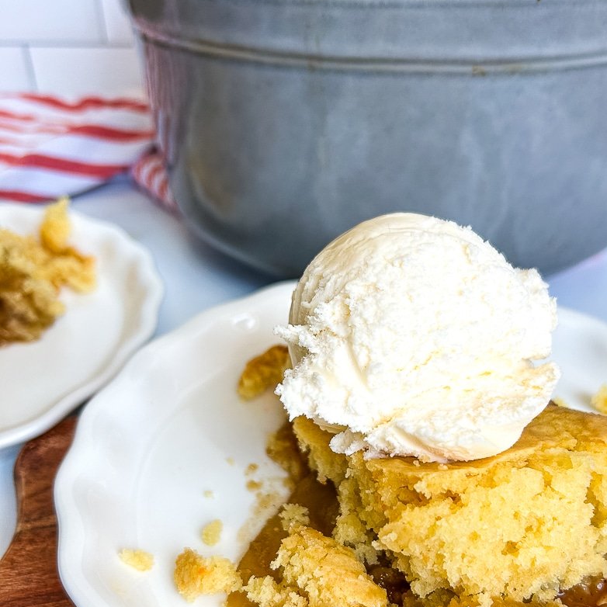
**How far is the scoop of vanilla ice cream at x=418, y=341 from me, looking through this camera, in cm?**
Maybe 25.4 centimeters.

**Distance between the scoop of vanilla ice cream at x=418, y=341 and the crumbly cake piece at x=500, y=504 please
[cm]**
They're about 3.9 centimeters apart.

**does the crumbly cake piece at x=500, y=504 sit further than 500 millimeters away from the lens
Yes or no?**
No

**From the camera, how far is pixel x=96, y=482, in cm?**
Depth: 27.8 centimeters.

